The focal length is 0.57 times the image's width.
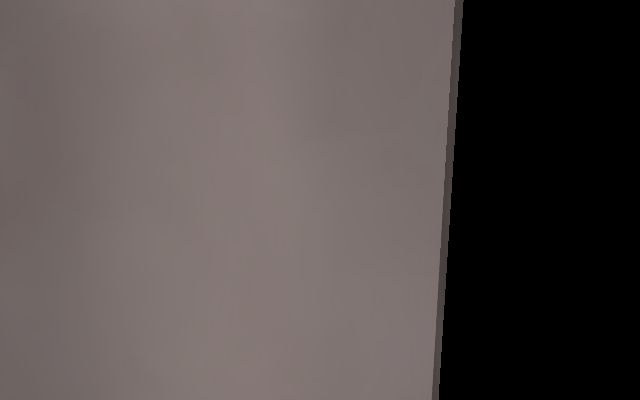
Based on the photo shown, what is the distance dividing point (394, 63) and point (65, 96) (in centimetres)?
35.5

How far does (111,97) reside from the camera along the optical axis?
1.178 feet

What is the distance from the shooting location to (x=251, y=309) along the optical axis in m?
0.456

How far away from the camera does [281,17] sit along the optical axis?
0.401m

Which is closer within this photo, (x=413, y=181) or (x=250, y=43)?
(x=250, y=43)

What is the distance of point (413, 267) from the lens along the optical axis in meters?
0.534

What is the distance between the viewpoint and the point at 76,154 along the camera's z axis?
0.358 meters

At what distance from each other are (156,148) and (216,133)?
62 mm

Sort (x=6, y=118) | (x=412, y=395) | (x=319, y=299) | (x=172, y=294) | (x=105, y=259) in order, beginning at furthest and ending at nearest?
(x=412, y=395), (x=319, y=299), (x=172, y=294), (x=105, y=259), (x=6, y=118)

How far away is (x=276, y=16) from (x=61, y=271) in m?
0.343

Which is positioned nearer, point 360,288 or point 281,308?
point 281,308

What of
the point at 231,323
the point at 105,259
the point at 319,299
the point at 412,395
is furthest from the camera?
the point at 412,395

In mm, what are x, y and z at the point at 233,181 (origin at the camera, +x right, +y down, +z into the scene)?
(-97, -21, 417)

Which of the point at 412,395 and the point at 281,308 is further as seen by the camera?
the point at 412,395

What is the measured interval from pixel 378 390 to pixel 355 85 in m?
0.438

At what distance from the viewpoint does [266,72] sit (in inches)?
16.01

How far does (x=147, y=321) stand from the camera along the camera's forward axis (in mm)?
414

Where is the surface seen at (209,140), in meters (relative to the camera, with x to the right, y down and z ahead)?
(-0.118, -0.064, 0.399)

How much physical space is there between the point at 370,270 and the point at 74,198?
1.163 feet

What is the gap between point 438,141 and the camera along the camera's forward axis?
1.662ft

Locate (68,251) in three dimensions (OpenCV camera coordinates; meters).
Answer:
(-0.251, 0.051, 0.372)

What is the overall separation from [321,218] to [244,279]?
119 mm

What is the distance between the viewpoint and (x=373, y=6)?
1.429 feet
